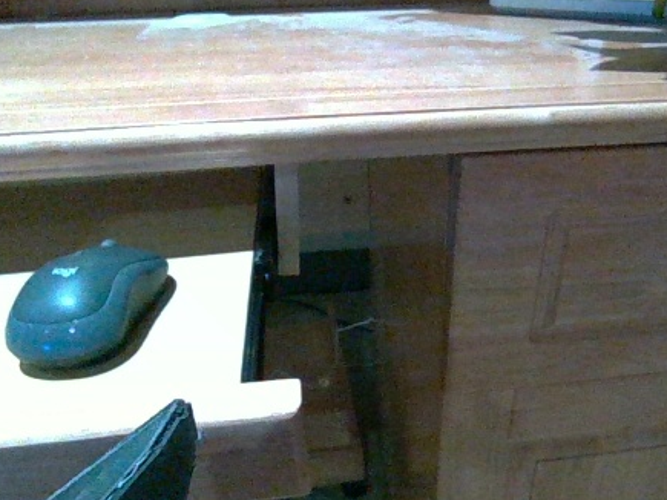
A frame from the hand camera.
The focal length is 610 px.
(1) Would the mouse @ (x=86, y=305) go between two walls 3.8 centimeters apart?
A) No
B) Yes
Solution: A)
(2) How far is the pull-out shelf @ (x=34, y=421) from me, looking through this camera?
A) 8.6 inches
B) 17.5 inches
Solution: A)
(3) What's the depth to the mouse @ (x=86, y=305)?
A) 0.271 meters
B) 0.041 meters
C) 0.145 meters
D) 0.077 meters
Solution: A)
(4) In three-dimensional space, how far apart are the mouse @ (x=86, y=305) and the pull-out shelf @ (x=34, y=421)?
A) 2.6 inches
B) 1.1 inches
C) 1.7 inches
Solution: A)
